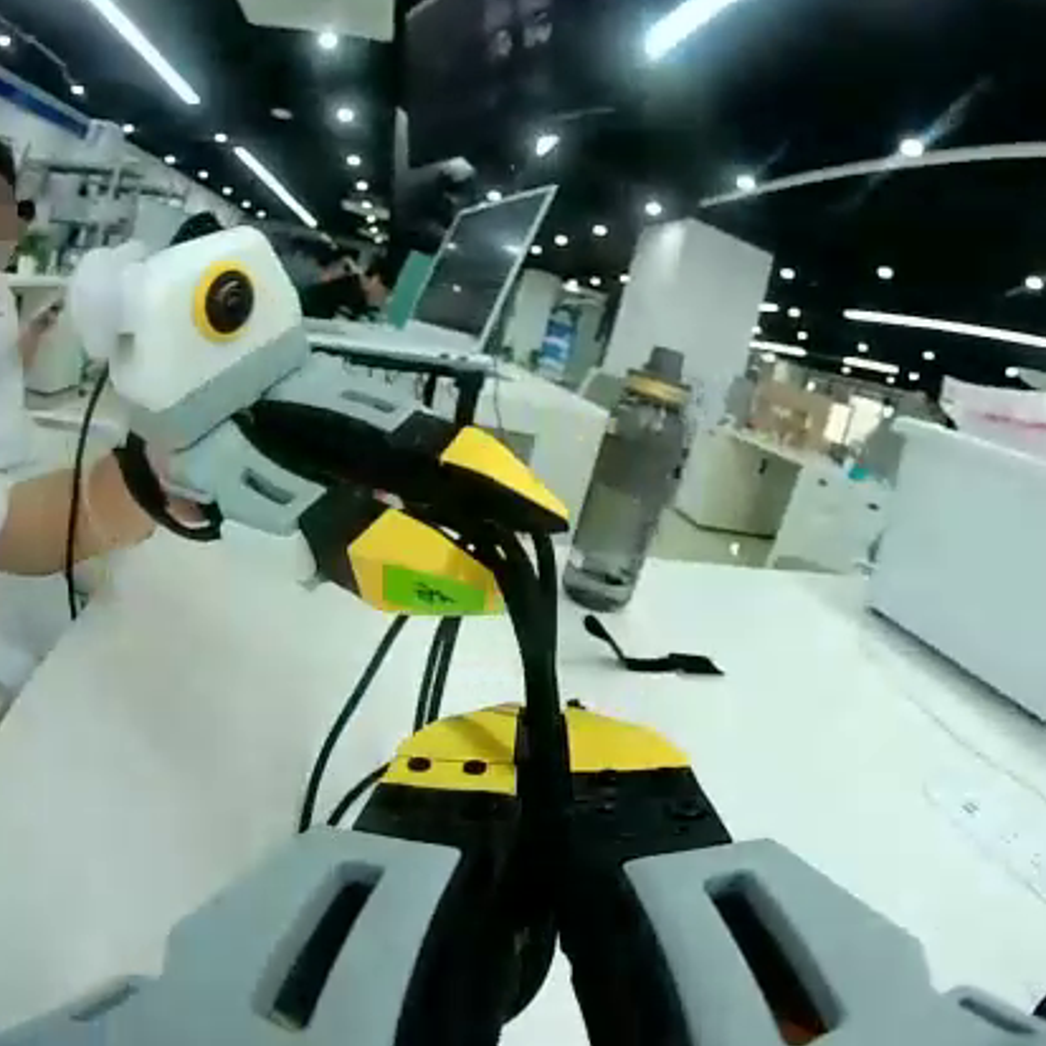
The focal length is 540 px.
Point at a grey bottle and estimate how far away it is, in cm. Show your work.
Location: (636, 487)
Endpoints: (593, 466), (672, 493)
Size in pixels = √((672 − 593)² + (493 − 466)²) = 83 px
Real size ≈ 7.6 cm
Depth = focal length × real size / size in pixels = 540 × 7.6 / 83 = 49.4 cm
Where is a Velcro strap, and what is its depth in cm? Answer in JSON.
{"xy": [649, 657], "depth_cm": 42.4}
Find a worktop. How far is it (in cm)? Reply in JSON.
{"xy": [155, 781], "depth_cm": 15.4}
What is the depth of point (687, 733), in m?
0.33
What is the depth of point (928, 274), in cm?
404.0
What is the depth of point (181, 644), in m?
0.25
